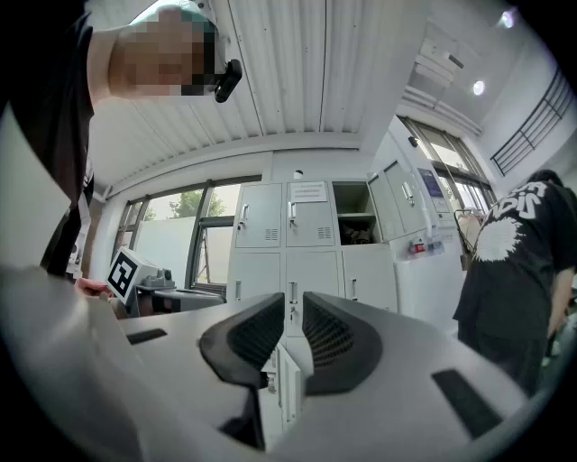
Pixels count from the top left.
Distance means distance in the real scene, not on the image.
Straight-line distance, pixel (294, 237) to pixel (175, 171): 2.34 m.
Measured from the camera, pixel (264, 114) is 1.30 m away.
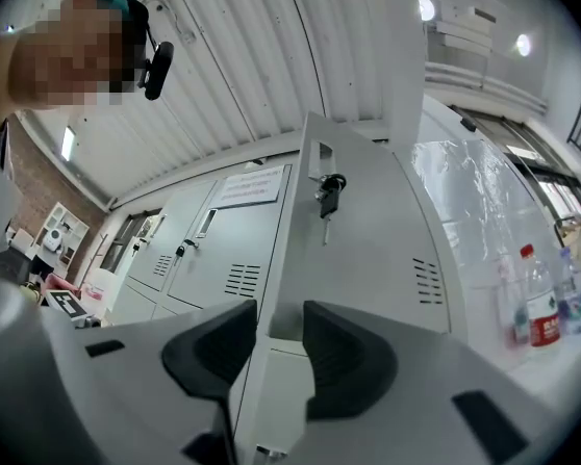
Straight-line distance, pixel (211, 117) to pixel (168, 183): 1.25 m.
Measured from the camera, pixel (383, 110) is 1.03 m away.
